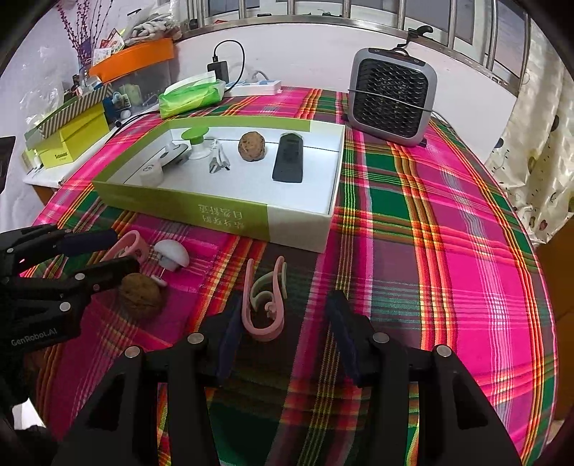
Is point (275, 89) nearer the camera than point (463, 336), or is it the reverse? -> Point (463, 336).
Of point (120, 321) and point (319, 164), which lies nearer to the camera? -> Point (120, 321).
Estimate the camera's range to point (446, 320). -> 4.4 inches.
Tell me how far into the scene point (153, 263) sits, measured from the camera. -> 5.6 inches.
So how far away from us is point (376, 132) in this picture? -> 10.3 inches.
